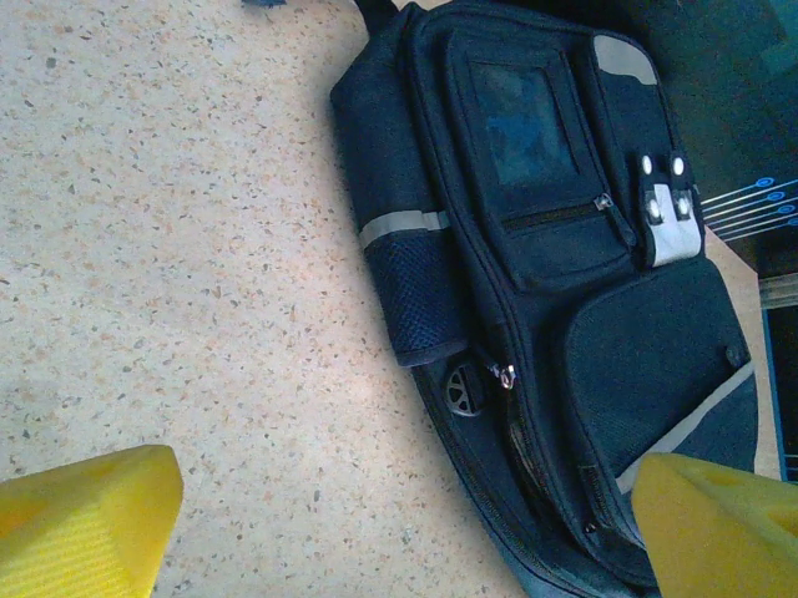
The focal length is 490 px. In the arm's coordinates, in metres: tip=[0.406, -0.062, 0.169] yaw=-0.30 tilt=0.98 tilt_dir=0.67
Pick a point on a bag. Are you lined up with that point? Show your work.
Bag: at (561, 318)
Spot straight below the gripper: (176, 454)
Gap right in the image ≈ 0.186 m
Gap up in the image ≈ 0.076 m
Image right, in the arm's axes = (cos(yaw), sin(yaw)) = (cos(-0.30), sin(-0.30)) = (0.955, -0.296)
Image up, in the arm's axes = (-sin(yaw), cos(yaw)) = (0.296, 0.955)
Move = gap right * image right + gap up * image up = 0.186 * (0.955, -0.296) + 0.076 * (0.296, 0.955) = (0.200, 0.018) m
Target = tip + move = (0.406, -0.062) + (0.200, 0.018) = (0.606, -0.044) m
Length of the move = sqrt(0.200^2 + 0.018^2) = 0.201 m
Lined up (within 0.02 m)? 0.201 >= 0.02, so no
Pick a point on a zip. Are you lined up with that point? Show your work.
Zip: at (602, 204)
Spot straight below the gripper: (176, 454)
Gap right in the image ≈ 0.230 m
Gap up in the image ≈ 0.160 m
Image right, in the arm's axes = (cos(yaw), sin(yaw)) = (cos(-0.30), sin(-0.30)) = (0.955, -0.296)
Image up, in the arm's axes = (-sin(yaw), cos(yaw)) = (0.296, 0.955)
Move = gap right * image right + gap up * image up = 0.230 * (0.955, -0.296) + 0.160 * (0.296, 0.955) = (0.267, 0.085) m
Target = tip + move = (0.406, -0.062) + (0.267, 0.085) = (0.673, 0.023) m
Length of the move = sqrt(0.267^2 + 0.085^2) = 0.280 m
Lined up (within 0.02 m)? 0.280 >= 0.02, so no
